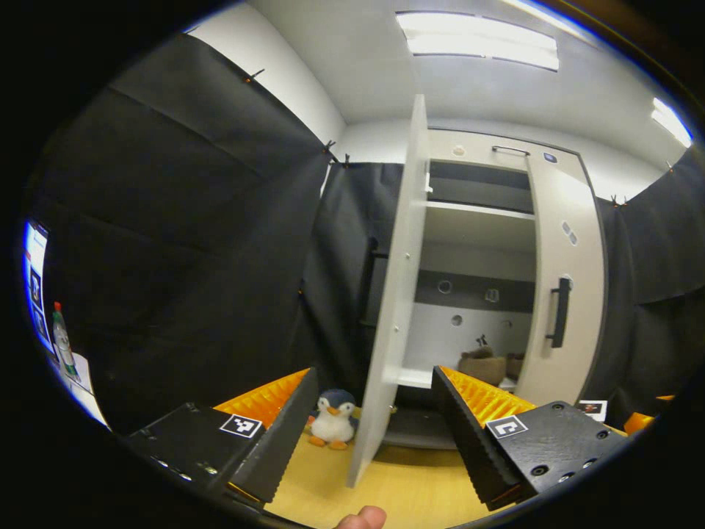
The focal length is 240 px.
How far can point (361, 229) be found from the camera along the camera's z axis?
1.16 metres

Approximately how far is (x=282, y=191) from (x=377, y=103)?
72.23 inches

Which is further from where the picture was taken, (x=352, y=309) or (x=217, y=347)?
(x=352, y=309)

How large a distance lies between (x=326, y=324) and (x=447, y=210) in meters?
0.83

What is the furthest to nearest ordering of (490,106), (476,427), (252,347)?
1. (490,106)
2. (252,347)
3. (476,427)

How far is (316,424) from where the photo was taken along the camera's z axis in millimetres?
589

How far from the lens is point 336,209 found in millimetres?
1197

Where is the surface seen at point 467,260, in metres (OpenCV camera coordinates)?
(0.352, -0.015, 0.662)

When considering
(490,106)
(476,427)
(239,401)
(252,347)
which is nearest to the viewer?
(476,427)

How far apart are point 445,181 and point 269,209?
2.250ft

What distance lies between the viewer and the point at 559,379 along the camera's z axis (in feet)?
0.97

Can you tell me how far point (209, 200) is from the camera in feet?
2.13

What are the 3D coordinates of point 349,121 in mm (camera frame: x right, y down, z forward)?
(-100, -1841, 2225)

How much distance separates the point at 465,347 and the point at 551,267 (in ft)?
1.32

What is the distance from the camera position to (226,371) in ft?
2.38

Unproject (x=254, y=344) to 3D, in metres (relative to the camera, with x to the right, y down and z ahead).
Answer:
(-0.415, 0.370, 0.863)

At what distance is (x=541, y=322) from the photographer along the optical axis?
33.6 centimetres

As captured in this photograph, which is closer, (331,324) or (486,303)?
(486,303)

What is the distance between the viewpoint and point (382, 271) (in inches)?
41.88

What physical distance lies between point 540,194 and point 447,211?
0.23 meters

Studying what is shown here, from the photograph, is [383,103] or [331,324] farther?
[383,103]

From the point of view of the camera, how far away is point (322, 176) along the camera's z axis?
122.3cm

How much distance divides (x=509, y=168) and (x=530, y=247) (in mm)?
284
